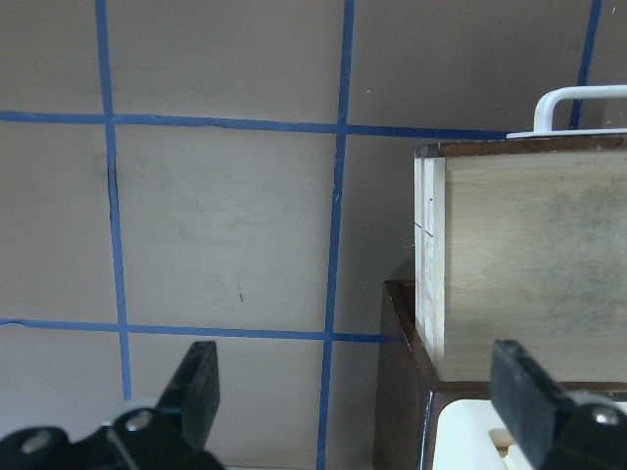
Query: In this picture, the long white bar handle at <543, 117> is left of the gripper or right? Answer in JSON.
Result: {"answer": "right"}
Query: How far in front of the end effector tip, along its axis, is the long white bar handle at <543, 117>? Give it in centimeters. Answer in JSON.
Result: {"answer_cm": 18.8}
